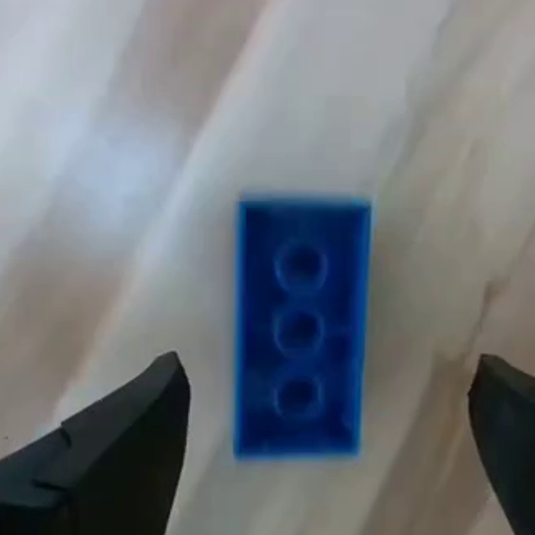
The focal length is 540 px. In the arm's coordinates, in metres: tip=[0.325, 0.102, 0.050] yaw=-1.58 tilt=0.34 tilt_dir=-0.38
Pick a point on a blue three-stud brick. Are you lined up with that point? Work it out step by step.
Blue three-stud brick: pixel (303, 327)
Spot straight below the gripper: (307, 366)
Gap right in the picture: about -0.001 m
Gap up in the picture: about 0.010 m
Picture right, in the arm's axes = (cos(yaw), sin(yaw)) = (cos(-1.58), sin(-1.58)) = (-0.009, -1.000)
Picture up, in the arm's axes = (-sin(yaw), cos(yaw)) = (1.000, -0.009)
Move = gap right * picture right + gap up * picture up = -0.001 * (-0.009, -1.000) + 0.010 * (1.000, -0.009) = (0.010, 0.001) m
New position = tip + move = (0.325, 0.102) + (0.010, 0.001) = (0.335, 0.103) m
Length of the move = sqrt(0.010^2 + 0.001^2) = 0.010 m
Lined up (within 0.02 m)? 0.010 < 0.02, so yes
